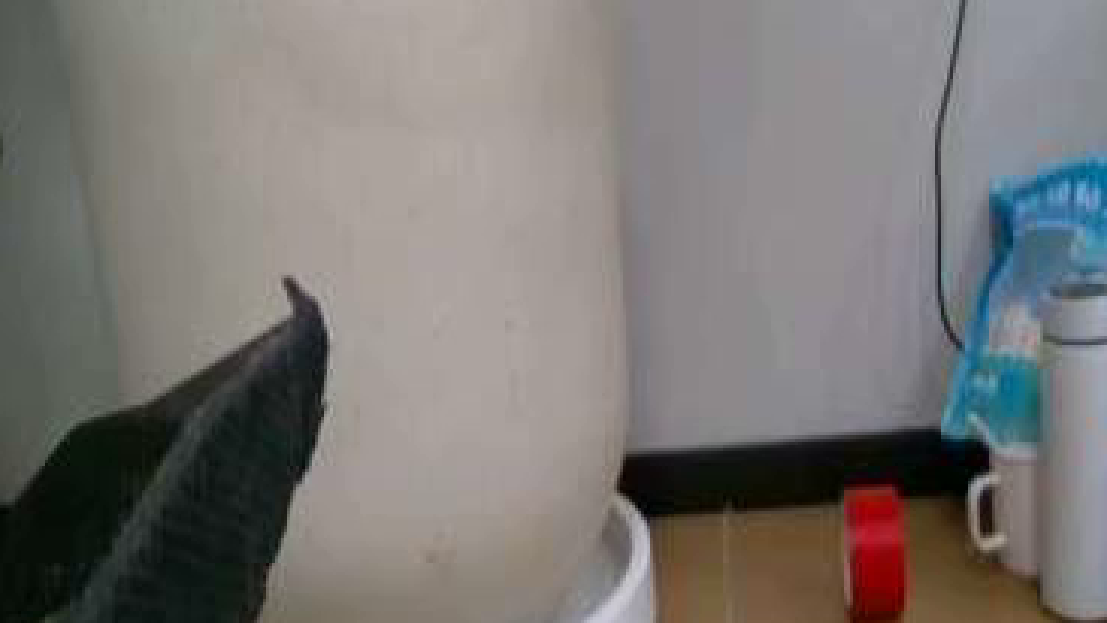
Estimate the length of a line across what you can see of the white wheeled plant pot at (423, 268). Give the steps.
True size ≈ 34.7 cm
Edge pixels: (108, 299), (617, 250)
Apparent size = sqrt((617 - 108)^2 + (299 - 250)^2) = 511 px
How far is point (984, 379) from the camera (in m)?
0.98
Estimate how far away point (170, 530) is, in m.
0.09
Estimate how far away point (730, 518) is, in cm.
112.8
